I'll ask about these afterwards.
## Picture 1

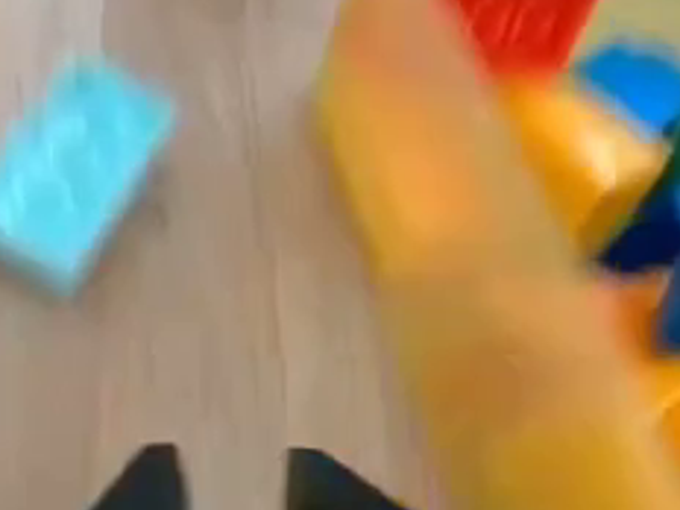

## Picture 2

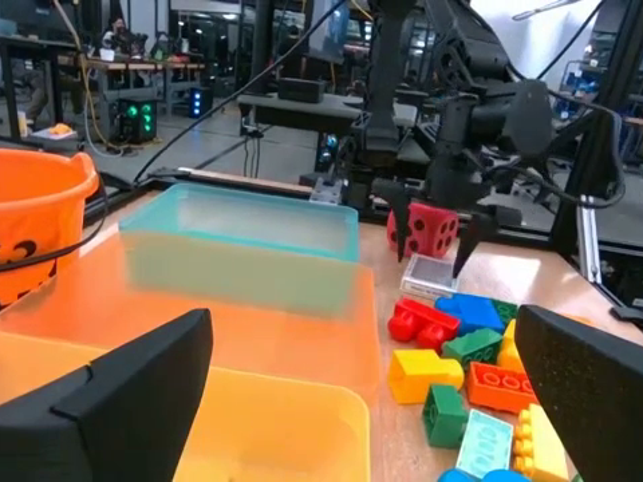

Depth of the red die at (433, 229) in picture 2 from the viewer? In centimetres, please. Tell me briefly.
The depth is 60.9 cm.
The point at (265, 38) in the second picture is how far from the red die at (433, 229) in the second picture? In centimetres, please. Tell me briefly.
~79.0 cm
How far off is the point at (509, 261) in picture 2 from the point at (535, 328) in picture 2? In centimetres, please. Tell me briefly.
The distance is about 62.9 cm.
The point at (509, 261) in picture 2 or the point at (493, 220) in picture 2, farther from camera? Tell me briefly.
The point at (509, 261) in picture 2 is the more distant one.
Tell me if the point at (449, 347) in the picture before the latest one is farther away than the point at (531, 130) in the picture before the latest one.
no
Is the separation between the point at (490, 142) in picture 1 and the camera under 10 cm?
no
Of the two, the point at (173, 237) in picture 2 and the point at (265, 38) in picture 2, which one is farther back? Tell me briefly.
The point at (265, 38) in picture 2 is further away.
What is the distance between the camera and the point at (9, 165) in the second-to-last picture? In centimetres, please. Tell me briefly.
21.4 cm, roughly.
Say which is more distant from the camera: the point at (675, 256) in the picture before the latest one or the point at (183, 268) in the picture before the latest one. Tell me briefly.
The more distant is the point at (675, 256) in the picture before the latest one.
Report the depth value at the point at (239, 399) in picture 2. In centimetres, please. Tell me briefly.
Approximately 26.4 cm.
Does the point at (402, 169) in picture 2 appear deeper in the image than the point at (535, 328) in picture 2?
yes
